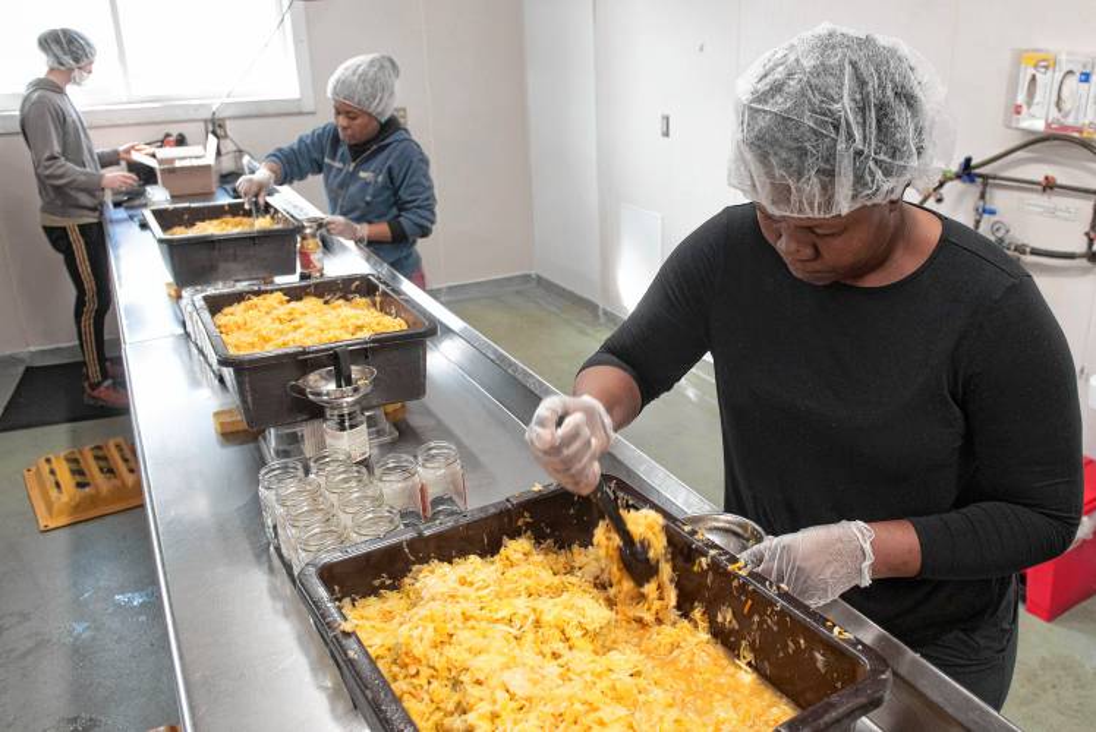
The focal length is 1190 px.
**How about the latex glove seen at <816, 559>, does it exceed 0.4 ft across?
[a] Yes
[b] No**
b

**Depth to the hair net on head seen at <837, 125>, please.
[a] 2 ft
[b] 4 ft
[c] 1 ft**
b

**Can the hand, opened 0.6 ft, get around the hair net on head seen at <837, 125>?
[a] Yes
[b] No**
b

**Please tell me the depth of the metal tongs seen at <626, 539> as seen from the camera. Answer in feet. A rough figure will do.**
4 ft.

